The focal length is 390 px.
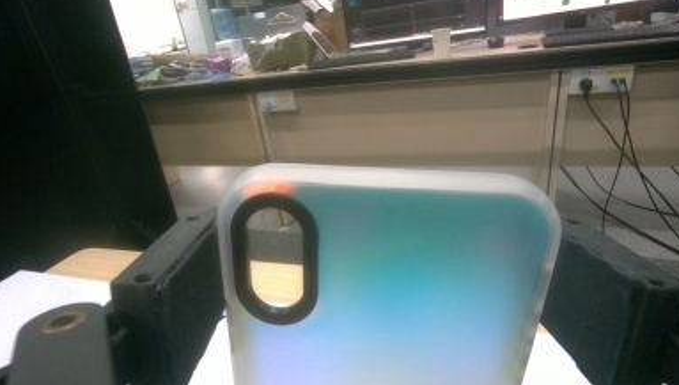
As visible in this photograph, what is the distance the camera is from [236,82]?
158.0cm

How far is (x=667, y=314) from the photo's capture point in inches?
2.69

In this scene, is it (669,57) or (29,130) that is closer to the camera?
(669,57)

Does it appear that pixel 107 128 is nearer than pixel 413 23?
Yes

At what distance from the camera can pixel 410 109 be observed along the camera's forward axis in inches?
59.65

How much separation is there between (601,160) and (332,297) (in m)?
1.59

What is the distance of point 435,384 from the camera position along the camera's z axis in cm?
8.7

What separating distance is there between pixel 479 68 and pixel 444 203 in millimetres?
1372

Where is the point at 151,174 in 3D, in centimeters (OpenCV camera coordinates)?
(-68.6, -6.5, 140.5)

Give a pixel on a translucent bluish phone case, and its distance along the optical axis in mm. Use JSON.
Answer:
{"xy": [390, 298], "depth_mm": 80}

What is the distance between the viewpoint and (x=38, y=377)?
0.05 meters

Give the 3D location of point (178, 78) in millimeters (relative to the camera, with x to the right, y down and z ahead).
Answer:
(-760, -535, 1822)

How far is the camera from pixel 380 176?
0.241ft

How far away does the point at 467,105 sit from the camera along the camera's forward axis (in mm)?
1445

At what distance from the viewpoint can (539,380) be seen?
1.008 feet

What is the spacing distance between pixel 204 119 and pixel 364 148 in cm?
76.1

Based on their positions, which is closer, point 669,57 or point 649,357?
point 649,357

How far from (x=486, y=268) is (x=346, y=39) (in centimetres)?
185.1
